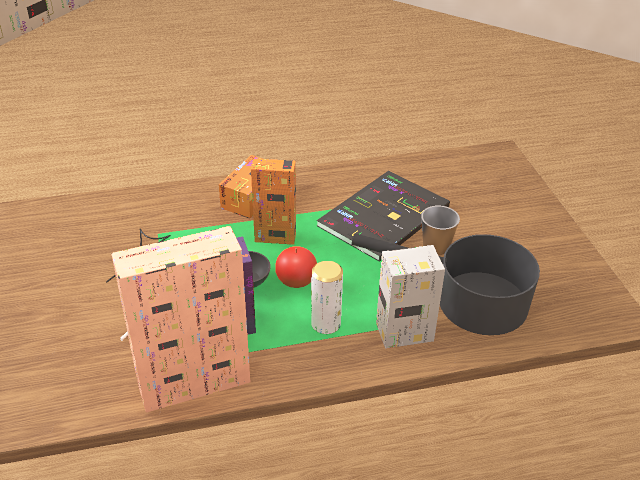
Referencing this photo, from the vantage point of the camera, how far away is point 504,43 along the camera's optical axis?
396.7 cm

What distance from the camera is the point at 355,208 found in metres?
1.659

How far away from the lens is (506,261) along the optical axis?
4.892 feet

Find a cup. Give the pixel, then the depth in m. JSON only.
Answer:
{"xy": [439, 221], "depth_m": 1.587}

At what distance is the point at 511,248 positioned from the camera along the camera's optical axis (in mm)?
1469

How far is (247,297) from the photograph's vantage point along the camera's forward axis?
134.0cm

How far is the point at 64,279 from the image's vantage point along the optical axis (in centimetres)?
150.2

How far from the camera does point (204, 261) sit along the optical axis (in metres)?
1.116

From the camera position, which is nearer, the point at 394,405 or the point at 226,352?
the point at 226,352

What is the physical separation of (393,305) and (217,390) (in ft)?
1.055

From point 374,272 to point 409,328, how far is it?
200mm

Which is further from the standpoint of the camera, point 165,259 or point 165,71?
point 165,71

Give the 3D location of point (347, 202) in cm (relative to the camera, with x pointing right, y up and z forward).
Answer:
(5.8, 7.9, 167.4)

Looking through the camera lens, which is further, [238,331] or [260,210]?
[260,210]

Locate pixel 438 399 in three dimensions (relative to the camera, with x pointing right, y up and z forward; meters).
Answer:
(0.336, -0.452, 2.240)

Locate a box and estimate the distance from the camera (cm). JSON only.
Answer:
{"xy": [409, 295], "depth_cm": 130.5}

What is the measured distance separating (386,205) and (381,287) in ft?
1.165

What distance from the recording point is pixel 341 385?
131.5 cm

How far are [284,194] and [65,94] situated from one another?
92.12 inches
